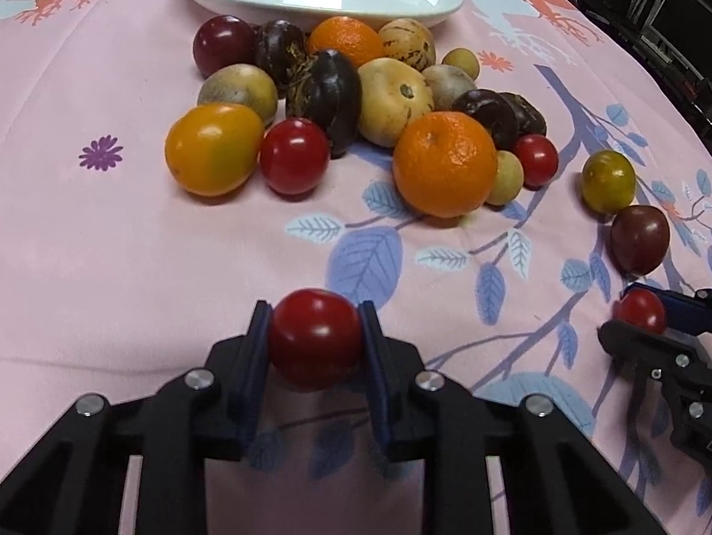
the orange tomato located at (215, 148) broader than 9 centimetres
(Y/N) N
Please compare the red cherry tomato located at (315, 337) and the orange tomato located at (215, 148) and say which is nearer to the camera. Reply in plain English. The red cherry tomato.
